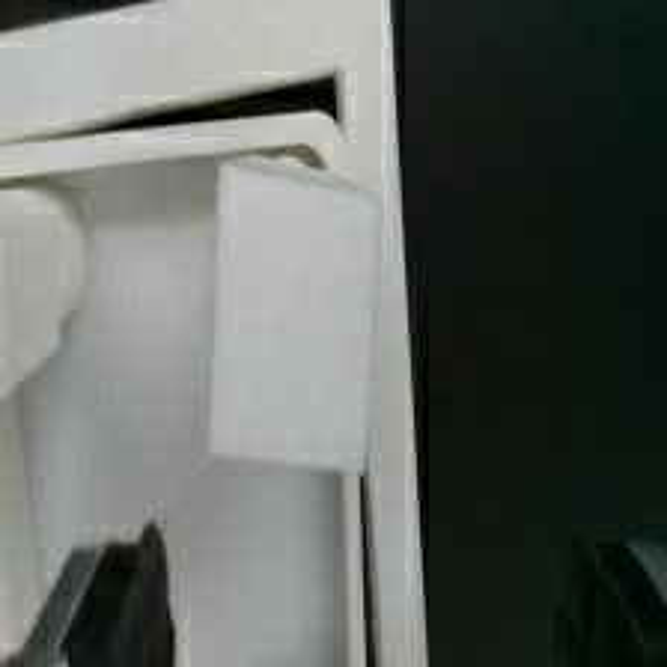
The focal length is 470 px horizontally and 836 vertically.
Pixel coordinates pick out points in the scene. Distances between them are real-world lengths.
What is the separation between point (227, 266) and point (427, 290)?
0.15m

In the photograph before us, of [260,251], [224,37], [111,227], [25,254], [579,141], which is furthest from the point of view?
[579,141]

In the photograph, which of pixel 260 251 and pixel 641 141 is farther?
pixel 641 141

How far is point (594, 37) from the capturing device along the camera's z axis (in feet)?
0.73

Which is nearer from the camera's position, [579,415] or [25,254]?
[25,254]

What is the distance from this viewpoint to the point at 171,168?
0.21 m

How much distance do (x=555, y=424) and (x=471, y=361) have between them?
50 millimetres

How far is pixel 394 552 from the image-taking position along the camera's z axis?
0.692 ft

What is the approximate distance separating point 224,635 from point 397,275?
5.22 inches

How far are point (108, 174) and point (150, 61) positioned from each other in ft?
0.14

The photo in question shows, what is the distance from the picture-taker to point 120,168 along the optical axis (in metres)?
0.20

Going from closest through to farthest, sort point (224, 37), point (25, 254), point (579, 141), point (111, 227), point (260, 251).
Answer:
point (260, 251) → point (25, 254) → point (224, 37) → point (111, 227) → point (579, 141)

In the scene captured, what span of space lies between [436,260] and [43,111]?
167 millimetres

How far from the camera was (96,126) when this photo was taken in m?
0.18

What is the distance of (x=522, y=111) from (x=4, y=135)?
0.22m

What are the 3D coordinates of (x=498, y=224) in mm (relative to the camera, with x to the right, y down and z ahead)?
(78, -28, 228)

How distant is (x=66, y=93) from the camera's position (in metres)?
0.17

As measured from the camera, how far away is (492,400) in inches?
9.39

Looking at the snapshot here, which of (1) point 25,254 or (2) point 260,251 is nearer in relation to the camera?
(2) point 260,251

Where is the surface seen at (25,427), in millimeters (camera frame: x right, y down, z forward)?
(-139, 25, 210)

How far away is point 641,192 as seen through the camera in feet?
0.77

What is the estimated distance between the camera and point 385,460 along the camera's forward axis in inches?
8.09

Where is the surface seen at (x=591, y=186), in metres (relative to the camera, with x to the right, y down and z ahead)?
(0.124, -0.039, 0.231)
